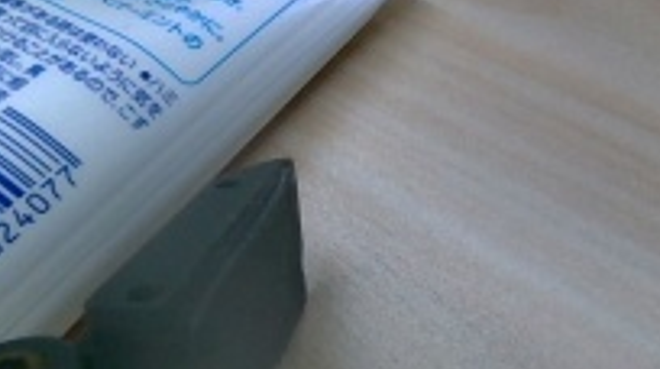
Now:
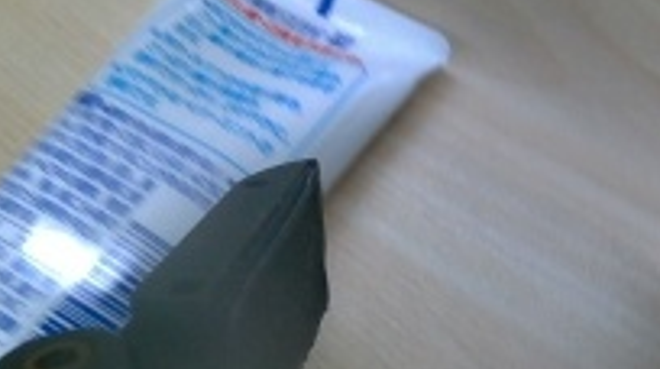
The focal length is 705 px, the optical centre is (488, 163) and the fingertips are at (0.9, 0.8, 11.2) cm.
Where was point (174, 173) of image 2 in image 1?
[73, 60]
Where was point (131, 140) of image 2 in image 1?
[23, 27]
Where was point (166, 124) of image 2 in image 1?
[72, 13]
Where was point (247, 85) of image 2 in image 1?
out of view
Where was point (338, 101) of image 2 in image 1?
[289, 2]
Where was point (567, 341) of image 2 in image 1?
[567, 286]
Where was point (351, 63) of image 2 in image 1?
out of view
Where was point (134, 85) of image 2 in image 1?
out of view
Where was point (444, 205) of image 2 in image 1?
[415, 137]
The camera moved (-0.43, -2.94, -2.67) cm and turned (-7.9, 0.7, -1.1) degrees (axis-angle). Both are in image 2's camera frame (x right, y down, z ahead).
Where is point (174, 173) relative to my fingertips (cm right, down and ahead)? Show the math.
In image 1: (73, 60)
Lens distortion: small
Corrected for the turn = (73, 60) rotated by (7.9, -0.7, 1.1) degrees = (51, -52)
Parallax in y = -52 − 173 = -225 px
Pixels from centre = -52 − 163 = -215 px
Depth = (focal length × move down − pixels from centre × move ahead) ÷ parallax = (705 × (-2.94) − (-215) × (-2.67)) ÷ (-225) = (-2072.7 − 574.05) ÷ (-225) = -2646.75 ÷ (-225) = 11.8 cm
Right of the camera = (x − centre x) × depth ÷ focal length = (174 − 488) × 11.8 ÷ 705 = -5.3 cm
Down from the camera = (y − centre y) × depth ÷ focal length = (173 − 163) × 11.8 ÷ 705 = 0.2 cm
From the fingertips = (right, down, depth) − fingertips = (-5.3, 0.2, 11.8) − (0.9, 0.8, 11.2) = (-6.2, -0.6, 0.6) cm
Would the fingertips close on that exact spot? no
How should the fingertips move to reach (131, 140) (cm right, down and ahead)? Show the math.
In image 1: (23, 27)
Lens distortion: small
Corrected for the turn = (23, 27) rotated by (7.9, -0.7, 1.1) degrees = (-4, -88)
Parallax in y = -88 − 140 = -228 px
Pixels from centre = -88 − 163 = -251 px
Depth = (focal length × move down − pixels from centre × move ahead) ÷ parallax = (705 × (-2.94) − (-251) × (-2.67)) ÷ (-228) = (-2072.7 − 670.17) ÷ (-228) = -2742.87 ÷ (-228) = 12.0 cm
Right of the camera = (x − centre x) × depth ÷ focal length = (131 − 488) × 12.0 ÷ 705 = -6.1 cm
Down from the camera = (y − centre y) × depth ÷ focal length = (140 − 163) × 12.0 ÷ 705 = -0.4 cm
From the fingertips = (right, down, depth) − fingertips = (-6.1, -0.4, 12.0) − (0.9, 0.8, 11.2) = (-7.0, -1.2, 0.8) cm
Would the fingertips close on that exact spot? no
